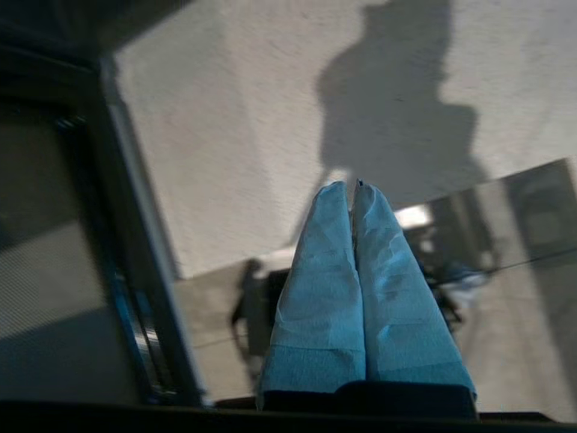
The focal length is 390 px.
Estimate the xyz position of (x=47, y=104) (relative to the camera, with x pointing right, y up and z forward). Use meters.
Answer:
(-0.237, 0.111, 0.396)

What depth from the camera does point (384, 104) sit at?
317mm

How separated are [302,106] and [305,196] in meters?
0.078

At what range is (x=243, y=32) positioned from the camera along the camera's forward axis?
1.120ft

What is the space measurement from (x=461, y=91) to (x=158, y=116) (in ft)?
0.890

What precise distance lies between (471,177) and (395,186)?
0.060m

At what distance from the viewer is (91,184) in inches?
16.18

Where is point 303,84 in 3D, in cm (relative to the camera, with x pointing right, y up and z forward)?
(1.3, 11.3, 33.3)

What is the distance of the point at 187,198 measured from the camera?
382 mm

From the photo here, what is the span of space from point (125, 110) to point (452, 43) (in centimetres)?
30.2

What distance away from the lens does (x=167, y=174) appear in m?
0.384

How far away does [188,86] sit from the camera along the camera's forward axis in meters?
0.363

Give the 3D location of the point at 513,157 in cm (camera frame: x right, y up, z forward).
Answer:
(17.6, 4.6, 29.5)

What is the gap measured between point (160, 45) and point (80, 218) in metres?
0.198

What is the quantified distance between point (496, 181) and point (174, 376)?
15.02 inches

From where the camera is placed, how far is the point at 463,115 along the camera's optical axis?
30.0cm

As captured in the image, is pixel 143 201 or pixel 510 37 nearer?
pixel 510 37

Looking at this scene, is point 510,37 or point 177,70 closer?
point 510,37

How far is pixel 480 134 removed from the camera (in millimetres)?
299

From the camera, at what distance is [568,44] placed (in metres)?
0.271

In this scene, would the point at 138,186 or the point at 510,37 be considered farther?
the point at 138,186
